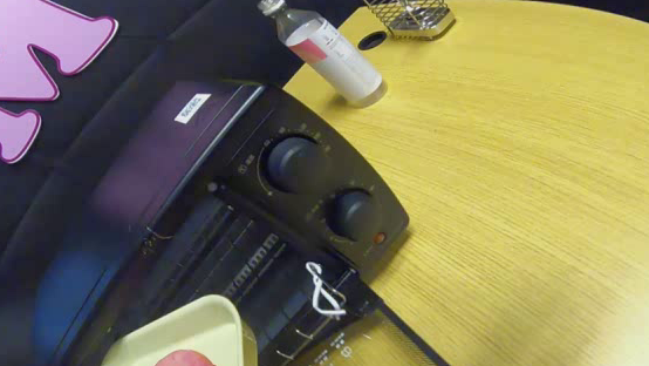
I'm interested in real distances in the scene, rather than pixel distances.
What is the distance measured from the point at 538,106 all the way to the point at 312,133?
0.234m

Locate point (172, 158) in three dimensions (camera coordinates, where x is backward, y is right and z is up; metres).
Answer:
(-0.225, -0.091, 0.020)

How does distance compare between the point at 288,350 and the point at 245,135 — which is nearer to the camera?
the point at 245,135

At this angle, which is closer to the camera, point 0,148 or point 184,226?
point 184,226

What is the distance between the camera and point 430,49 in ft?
1.567

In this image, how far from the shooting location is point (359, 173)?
260 mm

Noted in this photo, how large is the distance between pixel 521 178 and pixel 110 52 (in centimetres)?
68.1

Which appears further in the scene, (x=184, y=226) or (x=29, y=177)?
(x=29, y=177)

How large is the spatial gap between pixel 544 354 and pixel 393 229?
0.510ft

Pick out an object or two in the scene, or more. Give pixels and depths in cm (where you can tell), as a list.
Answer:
- cream tray (173, 332): 18.4 cm
- small wire basket (408, 5)
- wooden bench (595, 249)
- black toaster oven (185, 214): 20.1 cm
- clear plastic bottle (325, 53)
- wire rack (244, 266)

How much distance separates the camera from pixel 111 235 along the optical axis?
225 mm

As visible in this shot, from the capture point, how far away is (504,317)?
0.231 m

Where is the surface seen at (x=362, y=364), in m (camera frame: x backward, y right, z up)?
(-0.265, 0.035, -0.156)

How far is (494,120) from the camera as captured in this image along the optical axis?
0.340 metres

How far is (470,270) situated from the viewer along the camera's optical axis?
0.884 feet

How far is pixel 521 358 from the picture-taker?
20.4 cm

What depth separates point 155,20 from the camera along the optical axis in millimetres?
637

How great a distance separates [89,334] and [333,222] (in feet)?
0.587
